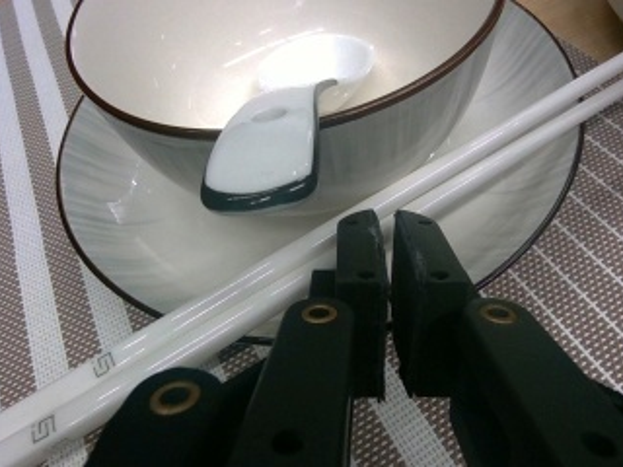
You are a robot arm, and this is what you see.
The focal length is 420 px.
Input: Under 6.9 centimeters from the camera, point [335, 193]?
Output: No
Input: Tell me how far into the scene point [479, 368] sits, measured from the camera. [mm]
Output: Roughly 60 millimeters
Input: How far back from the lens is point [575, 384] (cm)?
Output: Roughly 5.0 centimeters
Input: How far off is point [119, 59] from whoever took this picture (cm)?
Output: Roughly 12.4 centimeters
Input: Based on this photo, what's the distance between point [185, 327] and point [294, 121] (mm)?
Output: Roughly 50 millimeters
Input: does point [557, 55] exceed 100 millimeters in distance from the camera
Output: Yes
